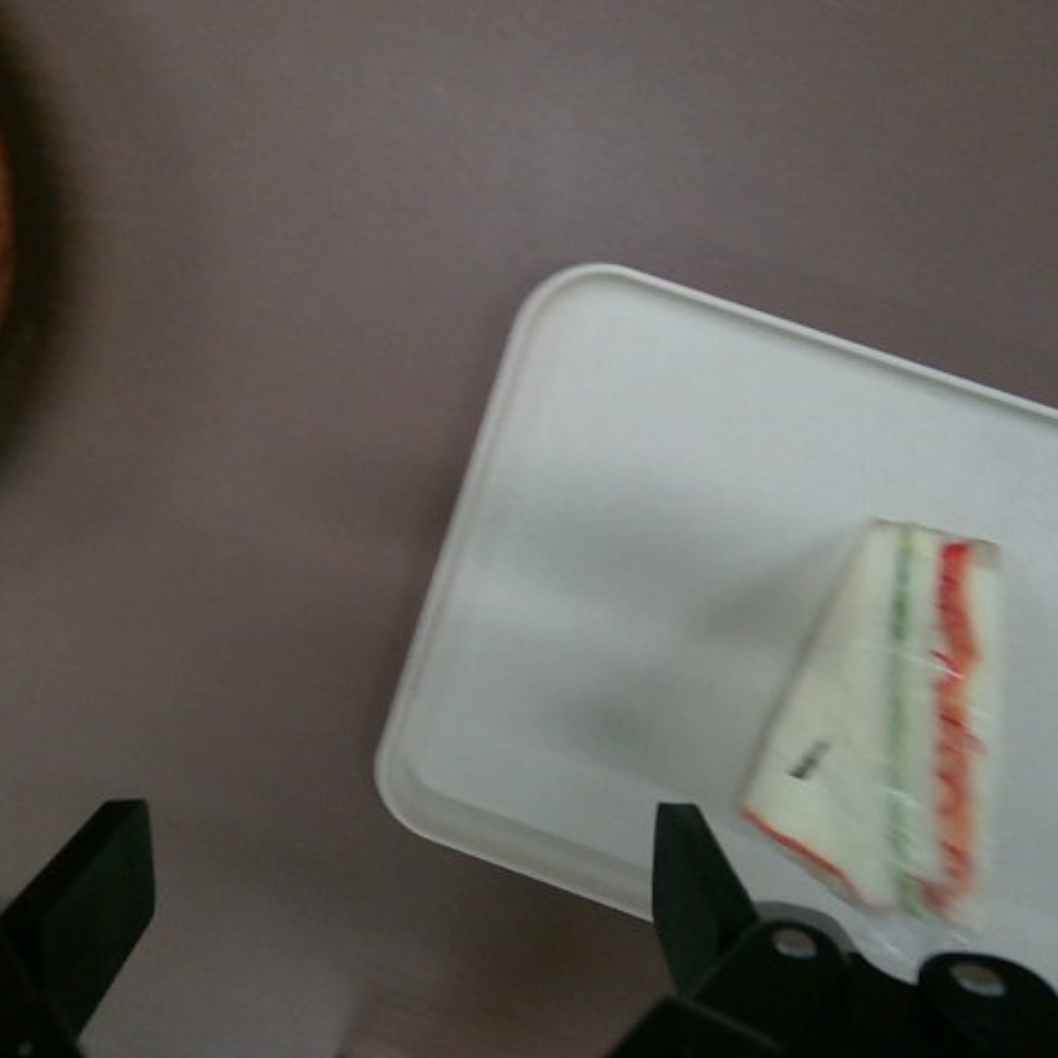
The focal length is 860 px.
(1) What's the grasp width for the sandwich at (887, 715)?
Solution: 8.2cm
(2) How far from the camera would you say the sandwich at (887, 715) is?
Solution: 31.3cm
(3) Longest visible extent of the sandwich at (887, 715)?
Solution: 14.5cm
